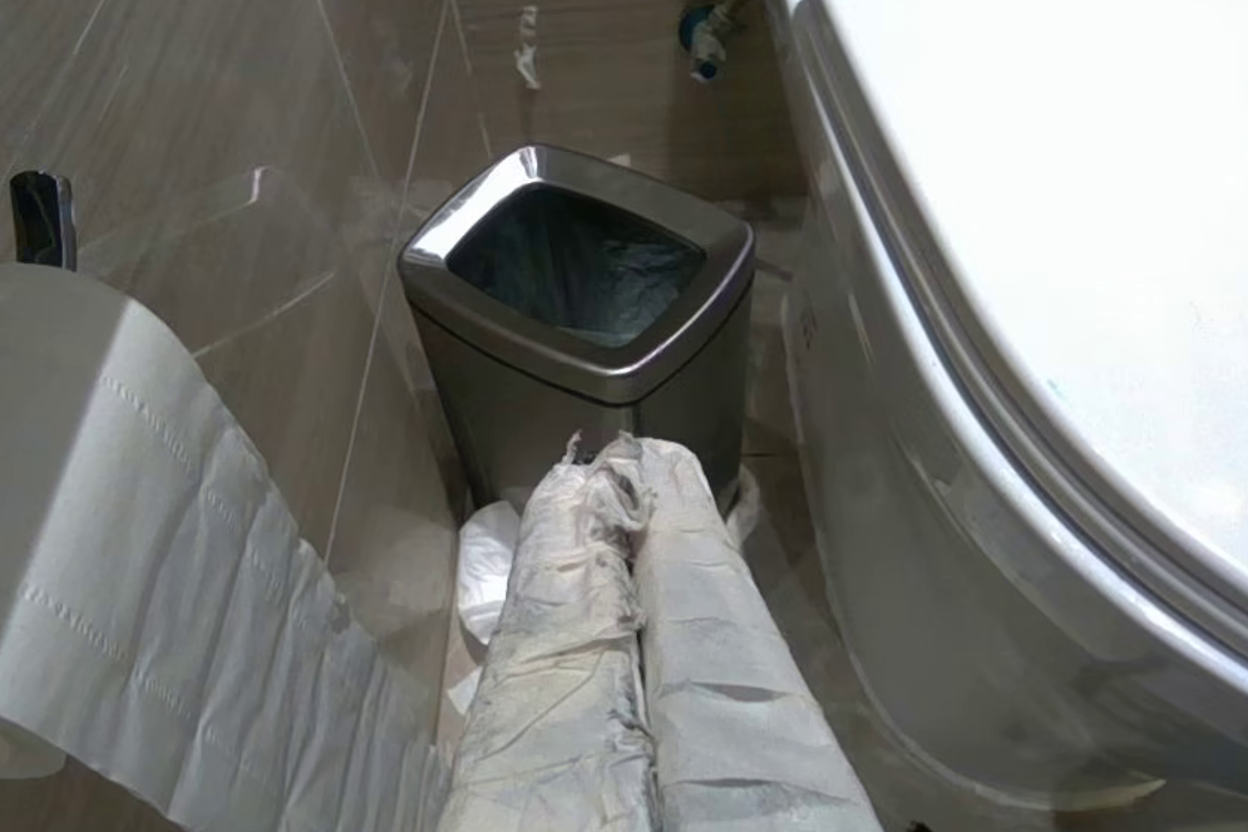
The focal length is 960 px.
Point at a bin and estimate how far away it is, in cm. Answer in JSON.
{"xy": [573, 270], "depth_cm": 77.5}
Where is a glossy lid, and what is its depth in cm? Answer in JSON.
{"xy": [1181, 154], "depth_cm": 41.4}
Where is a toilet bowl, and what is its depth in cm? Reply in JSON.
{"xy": [1128, 317], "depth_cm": 37.6}
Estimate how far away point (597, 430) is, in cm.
65.9
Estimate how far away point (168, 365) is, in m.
0.225
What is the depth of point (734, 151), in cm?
107.6
